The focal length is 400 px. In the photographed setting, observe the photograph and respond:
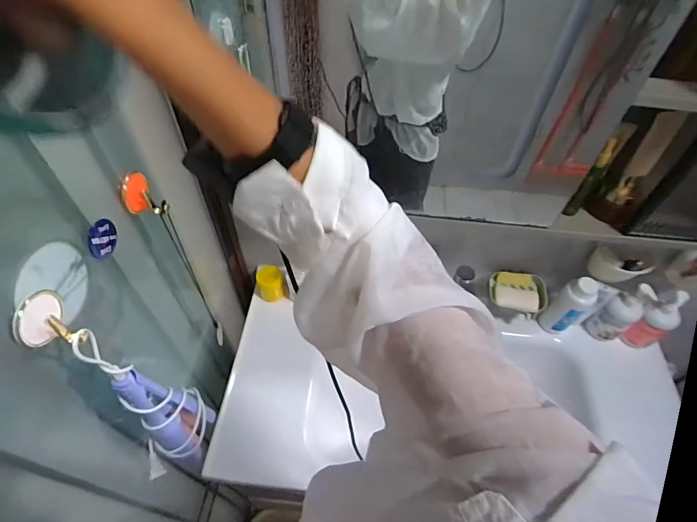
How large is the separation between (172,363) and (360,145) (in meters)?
0.81

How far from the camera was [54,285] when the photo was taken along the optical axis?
42.6cm

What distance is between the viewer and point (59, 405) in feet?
1.58

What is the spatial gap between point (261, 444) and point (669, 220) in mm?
827

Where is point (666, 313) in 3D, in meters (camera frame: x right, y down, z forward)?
(0.689, 0.114, 0.877)

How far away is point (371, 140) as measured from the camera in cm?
115.3

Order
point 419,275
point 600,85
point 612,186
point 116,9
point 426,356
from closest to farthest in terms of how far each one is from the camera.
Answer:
point 116,9 → point 426,356 → point 419,275 → point 612,186 → point 600,85

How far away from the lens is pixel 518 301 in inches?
37.16

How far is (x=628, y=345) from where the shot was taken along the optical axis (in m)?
0.95

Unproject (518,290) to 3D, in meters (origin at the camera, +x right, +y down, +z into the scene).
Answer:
(0.396, 0.068, 0.946)

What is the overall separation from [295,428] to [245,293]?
36.0cm

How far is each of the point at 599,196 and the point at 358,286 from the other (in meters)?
0.60

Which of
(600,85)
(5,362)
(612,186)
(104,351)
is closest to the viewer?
(5,362)

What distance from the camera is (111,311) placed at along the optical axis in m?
0.53

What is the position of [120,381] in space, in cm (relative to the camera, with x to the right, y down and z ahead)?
(-28.4, 15.0, 50.3)

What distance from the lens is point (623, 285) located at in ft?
2.92

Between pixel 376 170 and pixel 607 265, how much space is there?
65.0cm

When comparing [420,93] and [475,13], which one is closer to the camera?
[475,13]

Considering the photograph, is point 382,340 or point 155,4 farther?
point 382,340

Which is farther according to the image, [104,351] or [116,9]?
[104,351]

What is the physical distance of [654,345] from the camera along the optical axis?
0.93 meters

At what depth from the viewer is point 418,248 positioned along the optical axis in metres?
0.32

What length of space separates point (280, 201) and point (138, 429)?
21.38 inches
